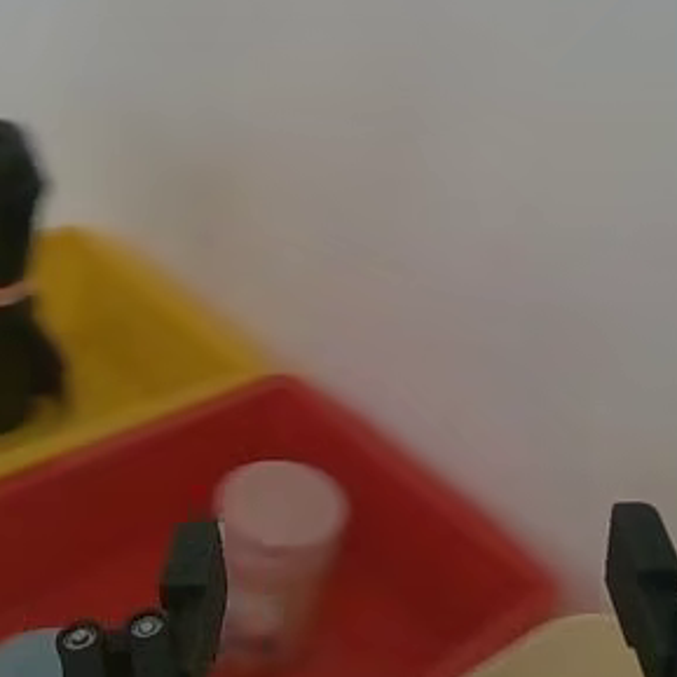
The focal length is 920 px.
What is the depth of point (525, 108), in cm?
35.1
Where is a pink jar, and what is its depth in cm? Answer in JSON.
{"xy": [284, 509], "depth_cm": 35.6}
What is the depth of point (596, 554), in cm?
38.7
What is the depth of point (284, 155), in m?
0.44
